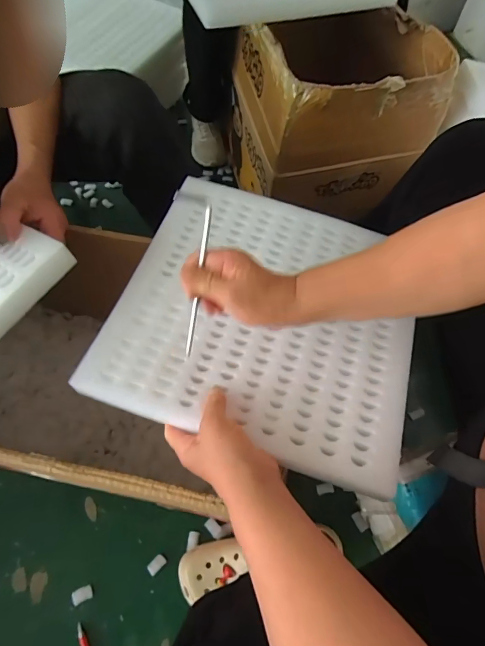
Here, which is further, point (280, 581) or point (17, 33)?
point (17, 33)

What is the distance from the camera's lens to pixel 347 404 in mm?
395

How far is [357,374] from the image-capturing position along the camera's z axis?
0.412 metres

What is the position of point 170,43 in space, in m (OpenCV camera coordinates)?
(-0.193, -0.749, 1.018)

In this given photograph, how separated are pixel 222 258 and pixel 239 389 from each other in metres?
0.143

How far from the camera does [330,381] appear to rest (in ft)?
1.342

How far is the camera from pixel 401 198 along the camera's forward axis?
544mm

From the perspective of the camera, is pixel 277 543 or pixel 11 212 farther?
pixel 11 212

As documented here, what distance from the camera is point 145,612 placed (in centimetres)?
58.2

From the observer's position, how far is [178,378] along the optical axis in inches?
16.32

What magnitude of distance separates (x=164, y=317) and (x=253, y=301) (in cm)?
15.2

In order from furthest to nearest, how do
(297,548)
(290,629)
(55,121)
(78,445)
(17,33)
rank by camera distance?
(78,445) > (55,121) > (17,33) > (297,548) > (290,629)

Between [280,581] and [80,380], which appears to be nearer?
[280,581]

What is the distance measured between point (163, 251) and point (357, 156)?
45.5 cm

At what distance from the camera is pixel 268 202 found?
1.728 ft

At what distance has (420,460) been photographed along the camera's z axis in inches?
19.40

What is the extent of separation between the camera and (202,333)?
44.2 centimetres

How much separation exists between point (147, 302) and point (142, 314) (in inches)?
0.70

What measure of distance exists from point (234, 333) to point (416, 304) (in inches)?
7.68

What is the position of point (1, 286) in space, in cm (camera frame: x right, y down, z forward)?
(-26.4, -4.0, 41.5)

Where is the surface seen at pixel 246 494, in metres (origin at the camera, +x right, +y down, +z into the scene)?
(0.003, 0.137, 0.303)

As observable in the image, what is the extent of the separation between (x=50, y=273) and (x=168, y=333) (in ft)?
0.486

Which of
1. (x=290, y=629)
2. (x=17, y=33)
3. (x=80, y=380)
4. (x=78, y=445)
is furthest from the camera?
(x=78, y=445)
